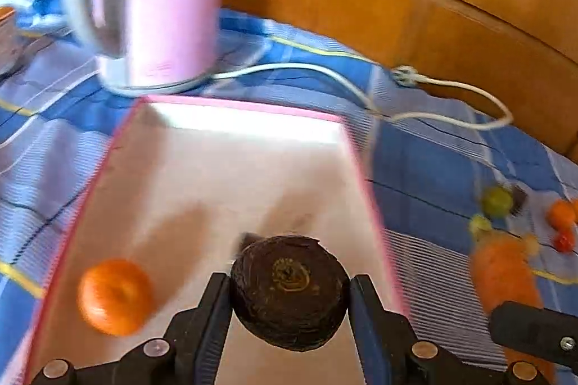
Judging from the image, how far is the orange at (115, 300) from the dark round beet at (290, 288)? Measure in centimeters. They're about 9.0 centimeters apart.
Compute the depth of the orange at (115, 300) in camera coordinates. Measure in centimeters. About 14.2 centimeters.
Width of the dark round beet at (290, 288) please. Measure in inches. Maybe 1.5 inches.
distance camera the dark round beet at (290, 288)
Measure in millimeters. Around 111 millimeters.
